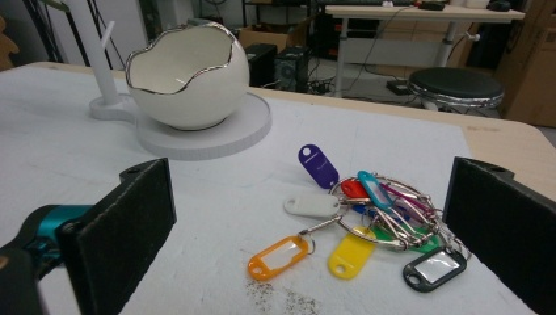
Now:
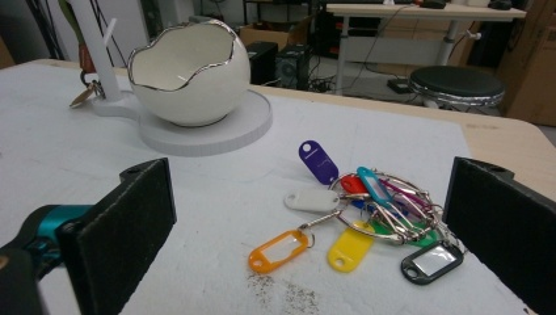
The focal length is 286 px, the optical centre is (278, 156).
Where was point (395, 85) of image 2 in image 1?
[394, 87]
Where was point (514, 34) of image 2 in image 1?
[513, 36]
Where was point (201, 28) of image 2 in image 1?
[199, 30]
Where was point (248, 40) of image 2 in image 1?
[247, 41]
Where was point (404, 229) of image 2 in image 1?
[406, 234]
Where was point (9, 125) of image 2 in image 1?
[6, 129]
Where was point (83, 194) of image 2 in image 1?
[80, 198]
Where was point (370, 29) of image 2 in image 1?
[369, 31]
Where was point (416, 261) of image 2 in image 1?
[418, 268]
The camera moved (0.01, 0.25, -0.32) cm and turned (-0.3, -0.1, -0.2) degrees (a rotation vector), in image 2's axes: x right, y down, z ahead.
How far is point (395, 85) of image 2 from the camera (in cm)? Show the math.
In image 1: (394, 87)
Lens distortion: small
Without the rotation = (394, 87) rotated by (0.3, 0.1, 0.2) degrees = (395, 86)
Shift in y = 86 - 85 = 1 px, too small to triangulate
Estimated depth ≈ 210.5 cm
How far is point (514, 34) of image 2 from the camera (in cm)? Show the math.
In image 1: (513, 36)
Lens distortion: small
Without the rotation = (513, 36) rotated by (0.3, 0.1, 0.2) degrees = (515, 35)
Shift in x = 515 - 514 = 1 px, too small to triangulate
Estimated depth ≈ 180.5 cm
